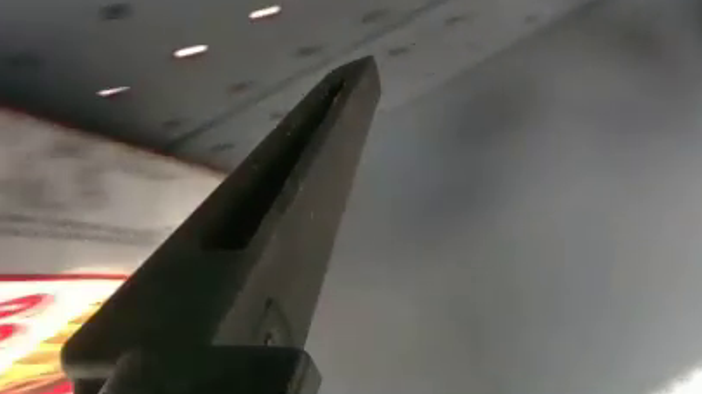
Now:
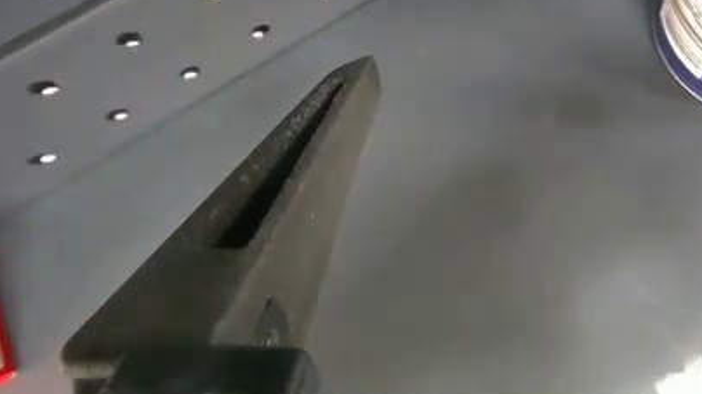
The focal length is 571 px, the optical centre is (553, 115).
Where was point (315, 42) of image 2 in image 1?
[501, 58]
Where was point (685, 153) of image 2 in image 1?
out of view
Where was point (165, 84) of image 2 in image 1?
[400, 85]
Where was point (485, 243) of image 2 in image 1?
[633, 220]
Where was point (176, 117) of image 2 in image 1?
[395, 109]
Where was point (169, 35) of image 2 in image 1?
[417, 51]
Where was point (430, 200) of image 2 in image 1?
[591, 184]
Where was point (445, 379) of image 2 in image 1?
[603, 317]
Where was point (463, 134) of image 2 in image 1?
[616, 136]
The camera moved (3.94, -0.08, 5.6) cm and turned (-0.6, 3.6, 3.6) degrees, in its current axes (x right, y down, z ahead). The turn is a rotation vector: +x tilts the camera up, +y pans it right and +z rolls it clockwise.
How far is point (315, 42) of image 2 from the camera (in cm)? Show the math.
In image 1: (501, 58)
Lens distortion: small
Corrected for the turn = (501, 58) rotated by (0.6, -3.6, -3.6) degrees = (461, 56)
Parallax in x = 461 − 315 = 146 px
Pixels from centre = 461 − 553 = -92 px
Depth = (focal length × move right − pixels from centre × move ahead) / parallax = (571 × 3.94 − (-92) × 5.6) / 146 = (2249.74 − (-515.2)) / 146 = 2764.94 / 146 = 18.9 cm
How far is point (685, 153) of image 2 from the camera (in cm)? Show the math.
In image 1: out of view, so can't triangulate
Estimated depth ≈ 17.6 cm
